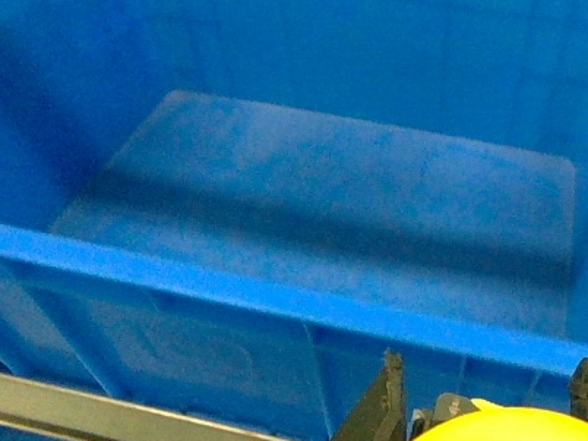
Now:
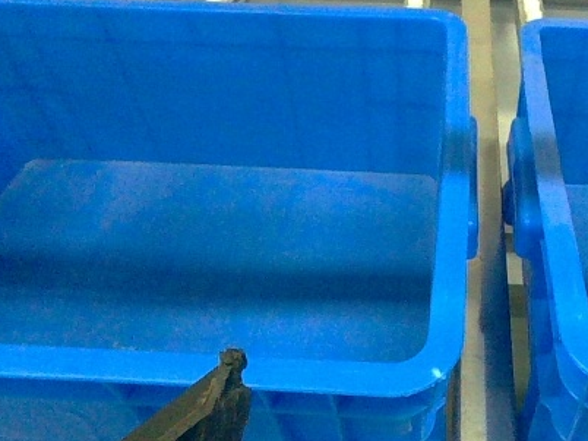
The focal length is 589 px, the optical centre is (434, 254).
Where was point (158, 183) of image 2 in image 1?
[294, 130]
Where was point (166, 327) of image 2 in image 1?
[298, 274]
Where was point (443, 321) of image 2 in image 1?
out of view
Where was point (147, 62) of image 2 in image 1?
[309, 5]
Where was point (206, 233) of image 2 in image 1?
[340, 186]
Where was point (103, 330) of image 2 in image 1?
[237, 268]
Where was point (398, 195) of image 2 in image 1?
[535, 174]
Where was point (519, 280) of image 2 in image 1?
out of view
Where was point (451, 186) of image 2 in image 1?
out of view
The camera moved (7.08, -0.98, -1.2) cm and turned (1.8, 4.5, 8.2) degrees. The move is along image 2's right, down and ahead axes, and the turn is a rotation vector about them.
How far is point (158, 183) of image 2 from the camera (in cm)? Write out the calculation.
Match in image 1: (294, 130)
Lens distortion: small
Without the rotation = (294, 130) rotated by (-1.8, -4.5, -8.2) degrees = (230, 171)
Parallax in x = 230 - 158 = 72 px
Pixels from centre = 230 - 434 = -204 px
Depth = (focal length * move right - pixels from centre * move ahead) / parallax = (589 * 7.08 - (-204) * (-1.2)) / 72 = (4170.12 - 244.8) / 72 = 3925.32 / 72 = 54.5 cm
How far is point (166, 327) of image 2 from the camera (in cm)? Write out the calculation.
Match in image 1: (298, 274)
Lens distortion: small
Without the rotation = (298, 274) rotated by (-1.8, -4.5, -8.2) degrees = (254, 316)
Parallax in x = 254 - 166 = 88 px
Pixels from centre = 254 - 434 = -180 px
Depth = (focal length * move right - pixels from centre * move ahead) / parallax = (589 * 7.08 - (-180) * (-1.2)) / 88 = (4170.12 - 216) / 88 = 3954.12 / 88 = 44.9 cm
